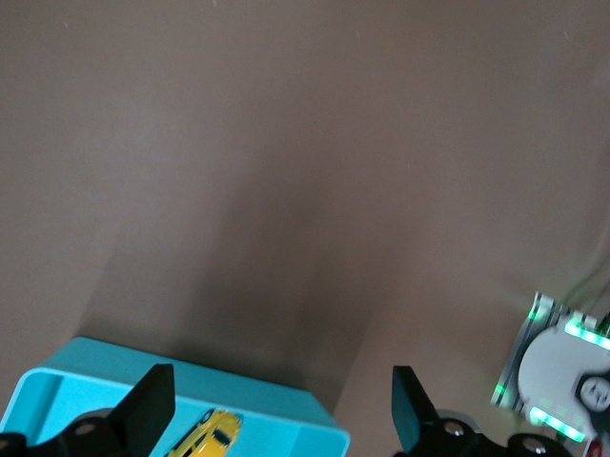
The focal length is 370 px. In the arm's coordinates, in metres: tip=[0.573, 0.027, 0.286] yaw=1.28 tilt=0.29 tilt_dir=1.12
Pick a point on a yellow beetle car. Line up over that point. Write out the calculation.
Yellow beetle car: pixel (213, 435)
Spot straight below the gripper: (230, 256)
Error right in the image: about -0.033 m
Error up in the image: about -0.198 m
Image right, in the arm's axes = (cos(yaw), sin(yaw)) = (cos(1.28), sin(1.28)) = (0.287, 0.958)
Image up, in the arm's axes = (-sin(yaw), cos(yaw)) = (-0.958, 0.287)
Move = error right * image right + error up * image up = -0.033 * (0.287, 0.958) + (-0.198) * (-0.958, 0.287) = (0.180, -0.088) m
New position = tip + move = (0.573, 0.027) + (0.180, -0.088) = (0.753, -0.061) m
Length of the move = sqrt(0.180^2 + (-0.088)^2) = 0.200 m
Lined up to begin with (within 0.02 m)? 0.200 >= 0.02, so no
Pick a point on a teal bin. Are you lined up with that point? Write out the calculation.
Teal bin: pixel (91, 373)
Spot straight below the gripper: (230, 256)
Error right in the image: about -0.125 m
Error up in the image: about -0.067 m
Image right, in the arm's axes = (cos(yaw), sin(yaw)) = (cos(1.28), sin(1.28)) = (0.287, 0.958)
Image up, in the arm's axes = (-sin(yaw), cos(yaw)) = (-0.958, 0.287)
Move = error right * image right + error up * image up = -0.125 * (0.287, 0.958) + (-0.067) * (-0.958, 0.287) = (0.028, -0.139) m
New position = tip + move = (0.573, 0.027) + (0.028, -0.139) = (0.601, -0.112) m
Length of the move = sqrt(0.028^2 + (-0.139)^2) = 0.142 m
Lined up (within 0.02 m)? 0.142 >= 0.02, so no
